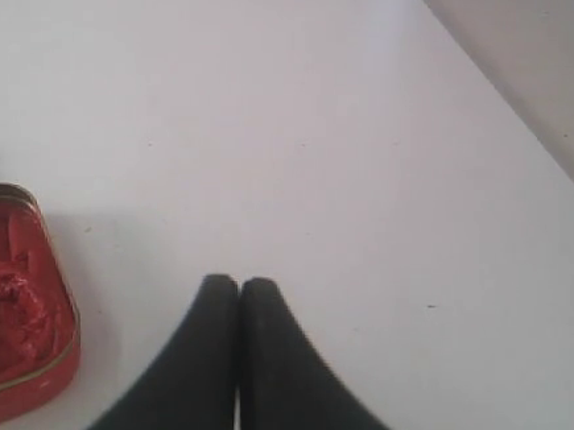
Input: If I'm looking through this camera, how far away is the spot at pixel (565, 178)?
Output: 16.6 inches.
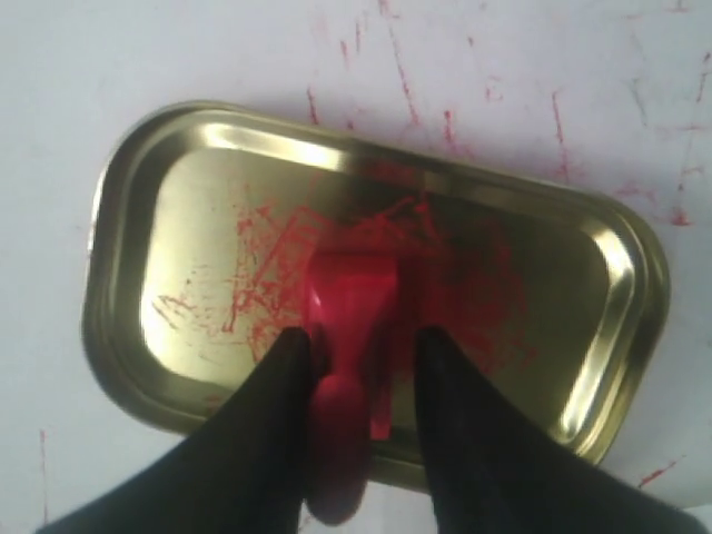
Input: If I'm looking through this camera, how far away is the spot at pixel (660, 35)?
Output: 4.8 inches.
